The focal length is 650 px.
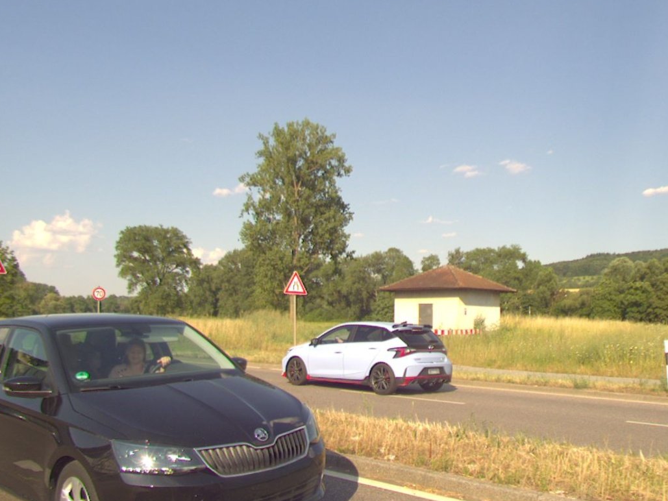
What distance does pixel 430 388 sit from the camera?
461 inches

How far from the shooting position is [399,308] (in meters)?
40.3

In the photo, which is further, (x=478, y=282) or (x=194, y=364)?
(x=478, y=282)

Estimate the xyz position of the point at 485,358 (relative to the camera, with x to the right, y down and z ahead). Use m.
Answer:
(2.94, 2.01, 12.18)

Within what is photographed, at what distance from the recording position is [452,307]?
37.5 meters

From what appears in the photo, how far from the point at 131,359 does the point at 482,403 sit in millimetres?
7825

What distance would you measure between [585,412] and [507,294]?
3029cm

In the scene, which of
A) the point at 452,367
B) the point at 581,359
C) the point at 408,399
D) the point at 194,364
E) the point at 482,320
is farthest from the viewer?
the point at 482,320

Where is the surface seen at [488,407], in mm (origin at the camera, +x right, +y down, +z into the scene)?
(2714, 2653, 10995)

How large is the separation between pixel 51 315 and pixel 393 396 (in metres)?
8.42

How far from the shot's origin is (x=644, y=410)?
11077mm

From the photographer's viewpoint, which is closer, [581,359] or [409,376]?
[409,376]

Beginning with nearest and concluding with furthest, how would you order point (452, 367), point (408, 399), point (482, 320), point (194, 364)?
point (194, 364) → point (452, 367) → point (408, 399) → point (482, 320)

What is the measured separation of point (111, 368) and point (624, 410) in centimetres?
889

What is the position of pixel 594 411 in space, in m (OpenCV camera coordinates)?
(4.45, 2.64, 10.60)

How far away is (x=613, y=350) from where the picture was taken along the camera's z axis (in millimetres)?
22092

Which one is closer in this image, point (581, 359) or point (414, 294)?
point (581, 359)

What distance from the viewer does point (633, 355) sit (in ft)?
69.2

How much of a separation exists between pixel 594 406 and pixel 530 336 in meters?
21.3

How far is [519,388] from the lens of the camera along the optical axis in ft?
46.8

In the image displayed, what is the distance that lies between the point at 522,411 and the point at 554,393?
11.2 feet

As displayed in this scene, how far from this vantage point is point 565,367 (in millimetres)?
22333

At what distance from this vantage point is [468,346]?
1201 centimetres
